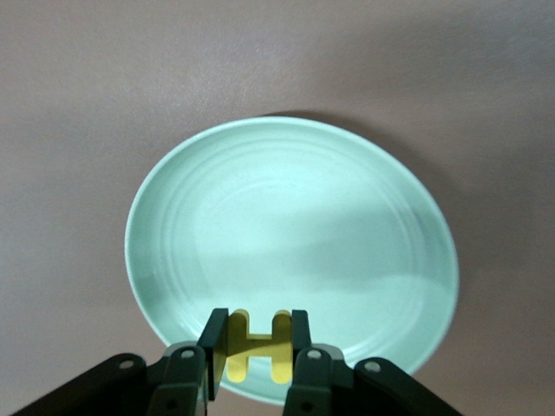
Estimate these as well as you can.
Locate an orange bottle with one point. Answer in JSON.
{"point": null}
